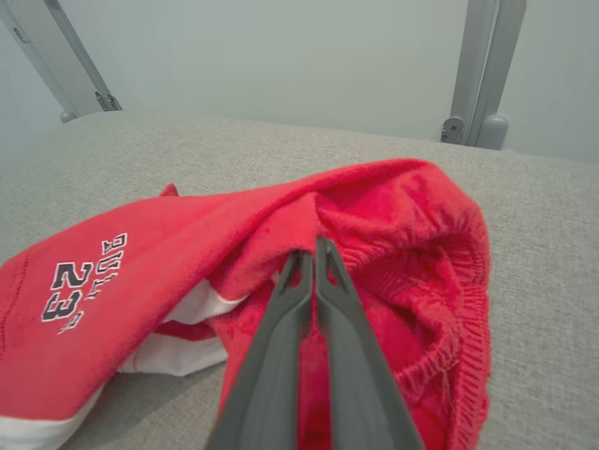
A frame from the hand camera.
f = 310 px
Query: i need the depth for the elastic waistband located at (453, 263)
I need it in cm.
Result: 13.8
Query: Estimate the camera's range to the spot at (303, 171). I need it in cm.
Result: 25.0
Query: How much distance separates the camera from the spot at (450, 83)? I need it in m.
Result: 0.473
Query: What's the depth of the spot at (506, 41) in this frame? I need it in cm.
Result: 41.9
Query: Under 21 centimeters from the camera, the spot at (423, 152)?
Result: no
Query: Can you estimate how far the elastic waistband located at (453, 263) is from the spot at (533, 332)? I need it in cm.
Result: 4.7
